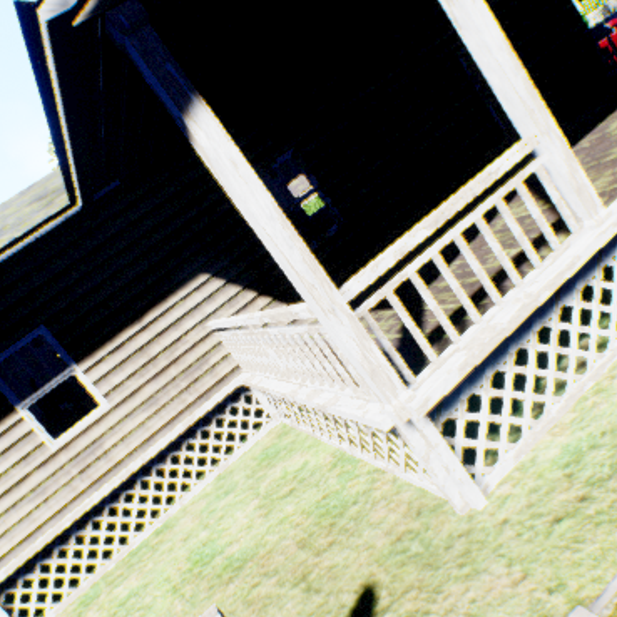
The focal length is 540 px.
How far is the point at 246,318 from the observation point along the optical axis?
6097 millimetres

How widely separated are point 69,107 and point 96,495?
5.88 metres

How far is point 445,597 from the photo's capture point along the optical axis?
3726 mm

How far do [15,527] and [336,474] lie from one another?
490 cm

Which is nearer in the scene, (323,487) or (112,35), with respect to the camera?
(112,35)

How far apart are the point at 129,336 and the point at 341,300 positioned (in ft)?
17.0

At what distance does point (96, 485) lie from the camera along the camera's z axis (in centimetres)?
782

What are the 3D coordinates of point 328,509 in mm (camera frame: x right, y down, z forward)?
(194, 2149, 5647)

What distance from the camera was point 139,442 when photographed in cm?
809

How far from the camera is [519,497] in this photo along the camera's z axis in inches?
164

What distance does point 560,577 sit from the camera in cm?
335

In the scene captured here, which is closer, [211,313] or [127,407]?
[127,407]

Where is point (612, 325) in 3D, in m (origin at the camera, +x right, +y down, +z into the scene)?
(2.71, 0.16, 4.99)

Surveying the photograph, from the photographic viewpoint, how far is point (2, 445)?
7402mm

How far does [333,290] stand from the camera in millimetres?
3954

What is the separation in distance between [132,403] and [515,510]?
231 inches

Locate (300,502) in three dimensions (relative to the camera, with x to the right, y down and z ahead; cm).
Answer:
(-12, 227, 614)

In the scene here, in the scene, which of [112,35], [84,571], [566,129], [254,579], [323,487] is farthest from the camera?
[566,129]

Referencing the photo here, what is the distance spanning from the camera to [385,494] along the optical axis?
5.27 metres

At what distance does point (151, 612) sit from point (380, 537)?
124 inches

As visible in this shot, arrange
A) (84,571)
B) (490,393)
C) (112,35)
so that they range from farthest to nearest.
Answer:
(84,571) > (490,393) > (112,35)

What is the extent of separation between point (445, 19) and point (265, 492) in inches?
364

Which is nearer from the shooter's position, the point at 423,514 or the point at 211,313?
the point at 423,514
